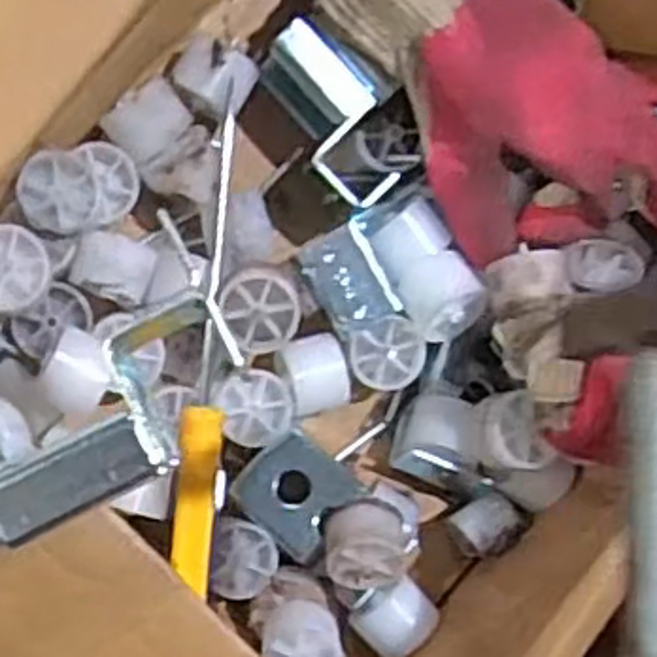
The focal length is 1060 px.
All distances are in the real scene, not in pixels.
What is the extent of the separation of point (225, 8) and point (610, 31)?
18.2 cm

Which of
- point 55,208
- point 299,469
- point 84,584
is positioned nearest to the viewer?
point 84,584

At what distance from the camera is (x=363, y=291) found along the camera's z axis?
47.7 cm

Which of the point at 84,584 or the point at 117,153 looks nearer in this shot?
the point at 84,584

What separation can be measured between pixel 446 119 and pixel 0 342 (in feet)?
0.693

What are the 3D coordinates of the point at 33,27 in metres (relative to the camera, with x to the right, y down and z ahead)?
(-0.100, -0.101, 0.360)

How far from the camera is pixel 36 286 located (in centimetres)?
42.7

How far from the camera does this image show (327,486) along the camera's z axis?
474 millimetres

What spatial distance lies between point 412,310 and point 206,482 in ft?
0.396

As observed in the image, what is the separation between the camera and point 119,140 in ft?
1.526

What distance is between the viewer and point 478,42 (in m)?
0.452

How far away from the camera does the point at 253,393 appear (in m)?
0.476

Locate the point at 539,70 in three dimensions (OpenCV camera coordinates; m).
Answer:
(0.086, -0.105, 0.458)

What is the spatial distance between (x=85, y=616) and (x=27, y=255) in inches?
5.83

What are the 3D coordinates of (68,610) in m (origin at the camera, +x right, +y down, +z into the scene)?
(-0.095, 0.103, 0.376)

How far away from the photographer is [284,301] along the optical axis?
1.488 ft

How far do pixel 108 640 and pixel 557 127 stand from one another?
0.276m

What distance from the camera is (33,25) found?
360 mm

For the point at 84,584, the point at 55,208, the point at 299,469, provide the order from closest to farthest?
the point at 84,584
the point at 55,208
the point at 299,469

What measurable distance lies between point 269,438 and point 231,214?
0.334 ft

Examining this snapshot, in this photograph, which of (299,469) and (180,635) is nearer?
(180,635)

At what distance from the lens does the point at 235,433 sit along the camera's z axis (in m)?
0.478

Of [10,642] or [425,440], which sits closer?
[10,642]
